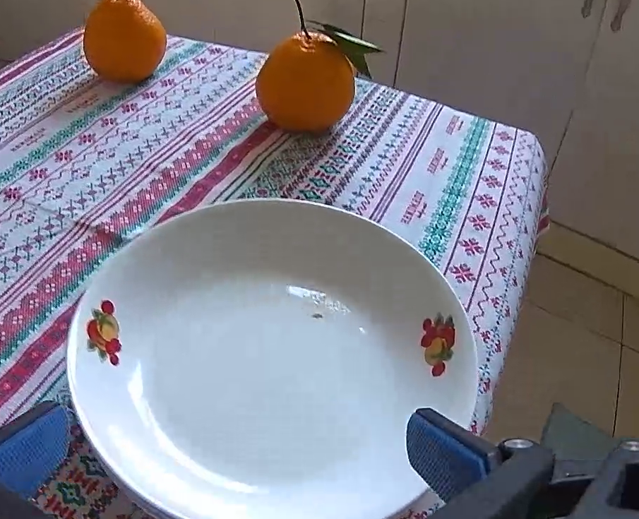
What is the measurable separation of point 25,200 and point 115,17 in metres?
0.20

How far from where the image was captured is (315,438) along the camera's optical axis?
218 millimetres

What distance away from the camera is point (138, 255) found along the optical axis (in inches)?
9.92

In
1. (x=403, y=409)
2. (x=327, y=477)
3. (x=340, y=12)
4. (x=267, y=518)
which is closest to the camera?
(x=267, y=518)

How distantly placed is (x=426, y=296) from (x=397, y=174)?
0.16 m

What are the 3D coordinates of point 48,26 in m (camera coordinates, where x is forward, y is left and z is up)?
(1.358, 0.807, 0.741)

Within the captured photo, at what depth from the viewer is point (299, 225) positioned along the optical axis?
0.28 meters

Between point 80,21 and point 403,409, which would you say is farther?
point 80,21

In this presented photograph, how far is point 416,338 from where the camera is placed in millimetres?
252

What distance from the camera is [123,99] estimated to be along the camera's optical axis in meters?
0.45

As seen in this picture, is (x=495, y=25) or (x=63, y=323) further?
(x=495, y=25)

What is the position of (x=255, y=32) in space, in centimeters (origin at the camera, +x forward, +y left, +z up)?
(113.8, 13.3, 52.9)

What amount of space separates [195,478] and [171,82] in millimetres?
393

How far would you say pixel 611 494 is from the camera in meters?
0.07

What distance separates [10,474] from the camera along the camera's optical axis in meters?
0.09

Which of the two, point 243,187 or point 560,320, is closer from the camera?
point 243,187

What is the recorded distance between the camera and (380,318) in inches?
10.52

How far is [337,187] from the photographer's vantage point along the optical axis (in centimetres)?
37.8

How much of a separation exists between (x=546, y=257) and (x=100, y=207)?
1.08 m

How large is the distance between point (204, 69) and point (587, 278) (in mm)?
1007

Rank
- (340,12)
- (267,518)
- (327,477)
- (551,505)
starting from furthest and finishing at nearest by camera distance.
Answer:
(340,12)
(327,477)
(267,518)
(551,505)

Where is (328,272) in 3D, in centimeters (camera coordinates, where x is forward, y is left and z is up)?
(28.1, -0.5, -0.7)

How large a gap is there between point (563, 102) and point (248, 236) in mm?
898
